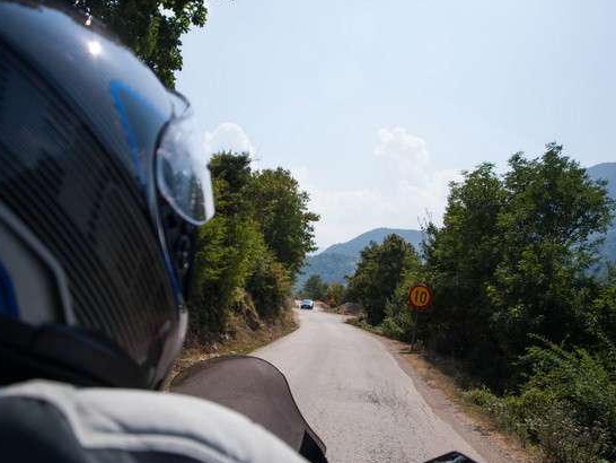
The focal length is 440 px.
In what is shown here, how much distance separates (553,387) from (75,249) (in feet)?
29.7

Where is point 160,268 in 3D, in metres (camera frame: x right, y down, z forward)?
(-0.28, 0.07, 0.84)

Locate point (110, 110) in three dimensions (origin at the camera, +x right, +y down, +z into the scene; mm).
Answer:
(-362, -221, 806)

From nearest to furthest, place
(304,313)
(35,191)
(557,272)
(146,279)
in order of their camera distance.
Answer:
(35,191) → (146,279) → (557,272) → (304,313)

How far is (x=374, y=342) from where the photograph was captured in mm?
20705

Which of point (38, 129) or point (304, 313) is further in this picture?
point (304, 313)

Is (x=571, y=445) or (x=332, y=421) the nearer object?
(x=571, y=445)

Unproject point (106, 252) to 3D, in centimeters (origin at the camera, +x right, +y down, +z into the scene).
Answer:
(-34, 4, 73)

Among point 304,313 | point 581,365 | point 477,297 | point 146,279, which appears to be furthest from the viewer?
point 304,313

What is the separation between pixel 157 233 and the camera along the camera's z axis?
0.83 meters

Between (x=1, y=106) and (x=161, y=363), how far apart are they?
0.54 metres

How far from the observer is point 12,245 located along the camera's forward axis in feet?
2.05

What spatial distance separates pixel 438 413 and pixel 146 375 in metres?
8.01

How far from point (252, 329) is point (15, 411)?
17.2m

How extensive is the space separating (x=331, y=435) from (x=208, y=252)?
5981mm

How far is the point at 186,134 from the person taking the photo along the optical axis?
1.06 m

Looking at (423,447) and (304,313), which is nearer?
(423,447)

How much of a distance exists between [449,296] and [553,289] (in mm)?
5742

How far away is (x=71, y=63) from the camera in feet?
2.63

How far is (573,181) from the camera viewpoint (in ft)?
60.6

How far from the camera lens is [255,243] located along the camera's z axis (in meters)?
15.8

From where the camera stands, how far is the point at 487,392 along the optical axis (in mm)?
9440

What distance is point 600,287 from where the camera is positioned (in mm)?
11862
